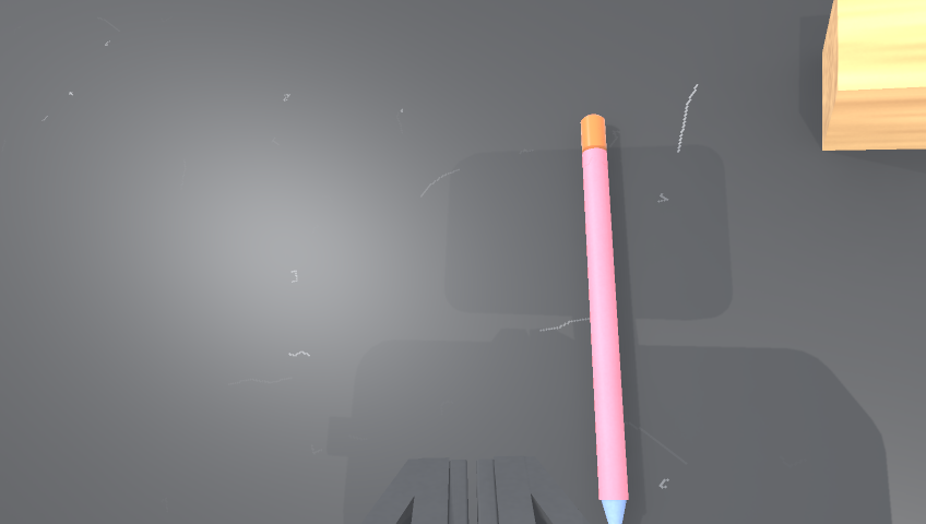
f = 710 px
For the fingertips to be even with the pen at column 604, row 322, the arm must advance 10.4 cm.
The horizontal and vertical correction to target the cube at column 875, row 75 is 9.2 cm right and 4.6 cm up.
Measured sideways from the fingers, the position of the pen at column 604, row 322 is 3.6 cm right.
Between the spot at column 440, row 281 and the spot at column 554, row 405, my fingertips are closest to the spot at column 554, row 405.
